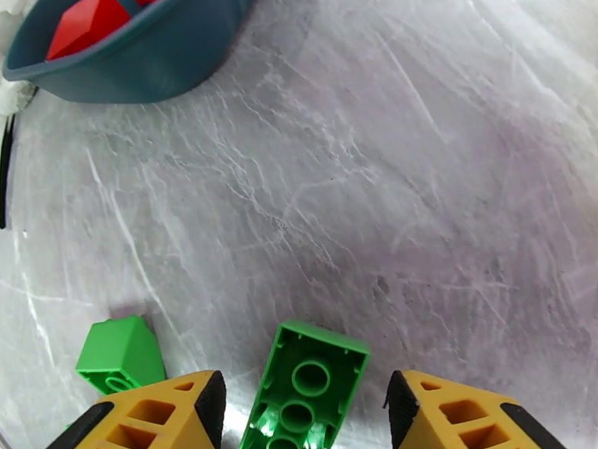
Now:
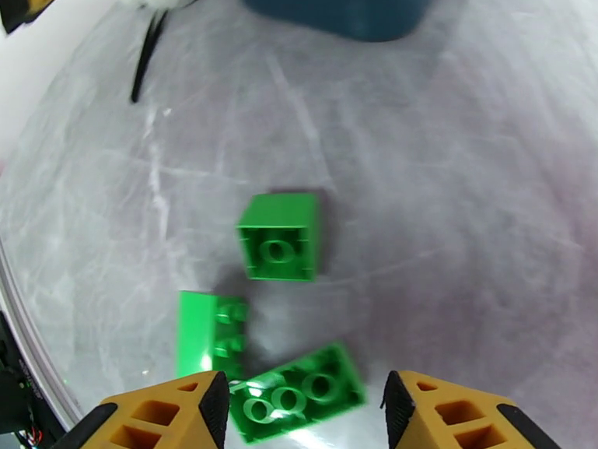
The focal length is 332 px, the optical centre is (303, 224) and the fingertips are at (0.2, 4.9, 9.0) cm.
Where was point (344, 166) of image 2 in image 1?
[163, 270]
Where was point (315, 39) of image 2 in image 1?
[123, 114]
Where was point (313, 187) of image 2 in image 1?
[141, 301]
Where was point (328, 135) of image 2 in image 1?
[143, 237]
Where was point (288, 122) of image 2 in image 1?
[108, 229]
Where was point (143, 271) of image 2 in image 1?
[52, 395]
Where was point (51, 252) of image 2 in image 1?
out of view
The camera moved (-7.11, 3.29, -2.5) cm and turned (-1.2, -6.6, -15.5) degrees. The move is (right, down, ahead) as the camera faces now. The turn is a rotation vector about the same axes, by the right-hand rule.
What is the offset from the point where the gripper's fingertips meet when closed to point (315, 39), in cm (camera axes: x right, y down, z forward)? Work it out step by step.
Match in image 1: (123, 114)
Lens distortion: too large to triangulate
Depth by eye ≈ 19.1 cm
Right of the camera ≈ 0.8 cm
Down from the camera ≈ -12.1 cm
Offset = (right, down, depth) - fingertips = (0.8, -12.1, 19.1) - (0.2, 4.9, 9.0) = (0.6, -17.0, 10.1) cm
If I closed now, would that point be between the fingertips? no
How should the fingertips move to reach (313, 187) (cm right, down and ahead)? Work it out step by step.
Match in image 1: (141, 301)
Lens distortion: too large to triangulate
Depth by eye ≈ 17.1 cm
Right of the camera = (x - centre x) * depth / focal length = (313 - 303) * 17.1 / 332 = 0.5 cm
Down from the camera = (y - centre y) * depth / focal length = (187 - 224) * 17.1 / 332 = -1.9 cm
Offset = (right, down, depth) - fingertips = (0.5, -1.9, 17.1) - (0.2, 4.9, 9.0) = (0.3, -6.8, 8.1) cm
If I closed now, would that point be between the fingertips? no
